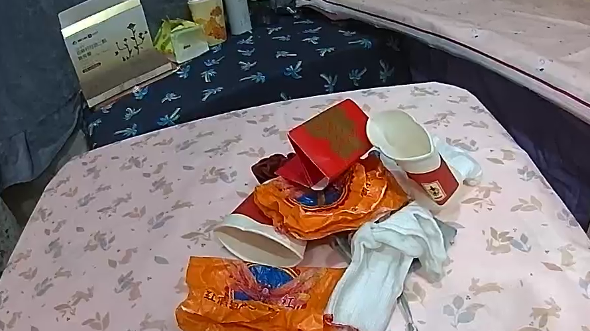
If the white cloth near x=365, y=296 stays put, which way does the red-and-white paper cup near x=247, y=233 go to reach it, right or left? Answer: right
Judging by the photo, is the white cloth near x=365, y=296 more to the left or more to the right than the crinkled orange plastic bag near x=247, y=308? Answer: right
Down or up in the picture: which way must the red cardboard box near x=332, y=140 go to end up at the white cloth near x=365, y=296? Answer: down
Toward the red cardboard box near x=332, y=140, does the red-and-white paper cup near x=247, y=233 need to move up or down in the image? Answer: up
To get the red-and-white paper cup near x=247, y=233 onto the crinkled orange plastic bag near x=247, y=308, is the required image direction down or up? Answer: down
Would a 3 cm gap between the fingers be too small for the red cardboard box near x=332, y=140? Answer: Yes
